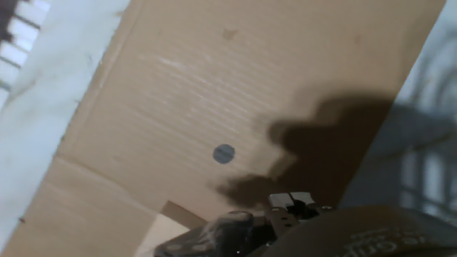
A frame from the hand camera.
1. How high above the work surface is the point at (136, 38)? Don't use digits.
zero inches
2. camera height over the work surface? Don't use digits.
thirteen inches
